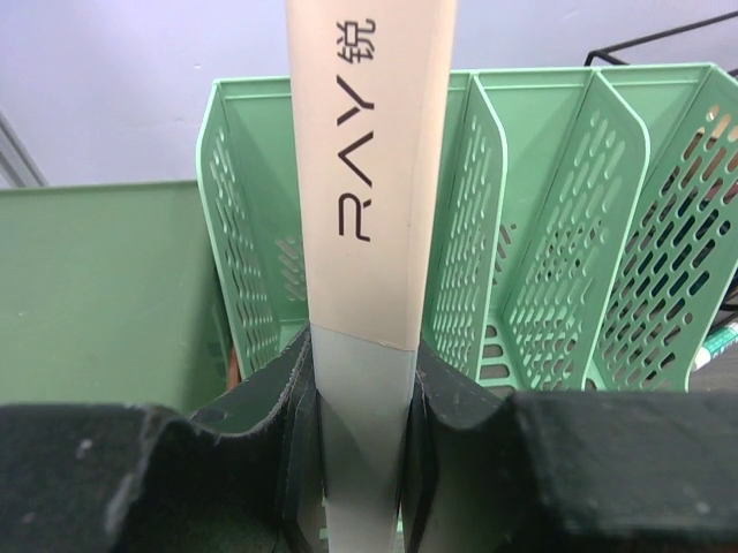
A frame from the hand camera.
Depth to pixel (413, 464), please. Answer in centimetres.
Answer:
8.9 centimetres
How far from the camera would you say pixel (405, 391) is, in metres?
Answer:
0.095 metres
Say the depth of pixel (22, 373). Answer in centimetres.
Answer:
20.2 centimetres
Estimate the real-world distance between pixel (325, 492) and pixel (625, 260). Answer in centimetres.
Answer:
36.8 centimetres
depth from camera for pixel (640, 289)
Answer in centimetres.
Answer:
38.6 centimetres
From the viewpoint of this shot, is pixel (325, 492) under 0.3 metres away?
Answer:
Yes
